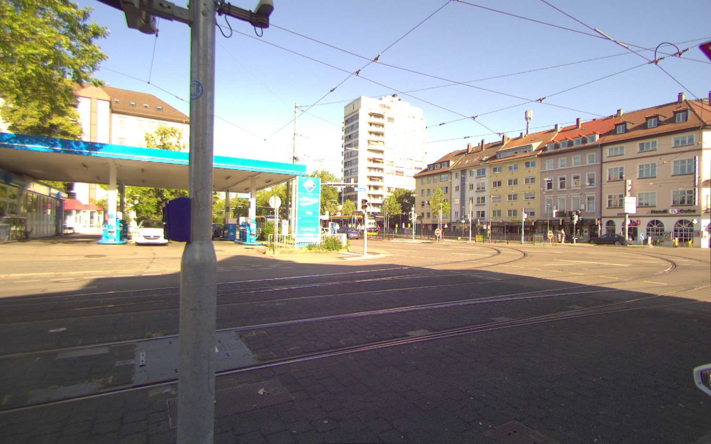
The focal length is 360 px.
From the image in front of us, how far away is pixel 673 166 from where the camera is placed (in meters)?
47.6

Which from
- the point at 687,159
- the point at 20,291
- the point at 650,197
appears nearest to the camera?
the point at 20,291

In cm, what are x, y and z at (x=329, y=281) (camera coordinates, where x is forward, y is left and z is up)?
(876, 68, -131)

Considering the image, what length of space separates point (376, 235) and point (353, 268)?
35.0 metres

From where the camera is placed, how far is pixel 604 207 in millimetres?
54240

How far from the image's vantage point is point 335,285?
8.19 metres

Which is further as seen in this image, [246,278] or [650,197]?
[650,197]

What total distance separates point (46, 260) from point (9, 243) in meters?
7.06

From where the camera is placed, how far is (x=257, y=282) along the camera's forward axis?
27.7 ft

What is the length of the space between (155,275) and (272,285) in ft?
13.0

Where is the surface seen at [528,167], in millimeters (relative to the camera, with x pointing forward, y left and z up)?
(64934, -30439, 9809)

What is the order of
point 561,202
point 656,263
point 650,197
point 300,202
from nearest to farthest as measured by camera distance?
1. point 656,263
2. point 300,202
3. point 650,197
4. point 561,202

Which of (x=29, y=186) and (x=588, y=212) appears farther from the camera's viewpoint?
(x=588, y=212)

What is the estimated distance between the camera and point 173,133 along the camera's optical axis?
169 ft

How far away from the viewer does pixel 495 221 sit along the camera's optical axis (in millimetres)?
69108

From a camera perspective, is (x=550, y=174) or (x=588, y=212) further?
(x=550, y=174)

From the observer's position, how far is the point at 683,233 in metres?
49.2

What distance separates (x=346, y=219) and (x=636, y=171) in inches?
1651

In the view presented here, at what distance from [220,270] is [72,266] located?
5.23 metres

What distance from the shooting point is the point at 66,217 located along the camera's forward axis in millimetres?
37489

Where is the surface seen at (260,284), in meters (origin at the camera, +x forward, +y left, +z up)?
(8.18, 2.19, -1.29)

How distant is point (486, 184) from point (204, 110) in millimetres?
76254

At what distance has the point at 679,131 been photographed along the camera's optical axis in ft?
153
